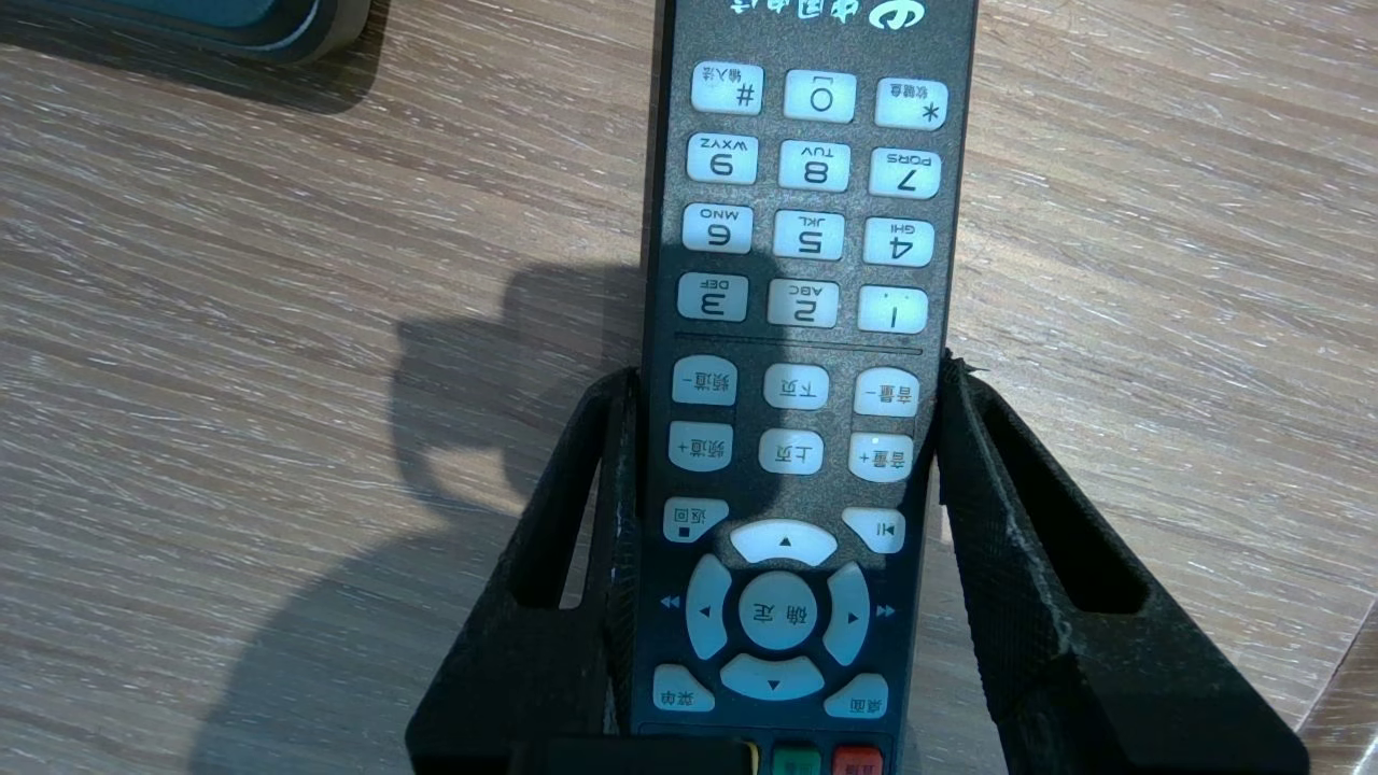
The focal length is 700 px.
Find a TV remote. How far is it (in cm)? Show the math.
Pixel: (807, 216)
Opposite edges: (642, 369), (935, 391)
Span in the image = sqrt((935 - 642)^2 + (391 - 369)^2) = 294 px
Real span: about 4.7 cm
Depth = focal length * real span / span in the image = 700 * 4.7 / 294 = 11.2 cm
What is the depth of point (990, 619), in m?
0.089
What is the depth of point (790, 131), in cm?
10.7
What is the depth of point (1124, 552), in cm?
8.1
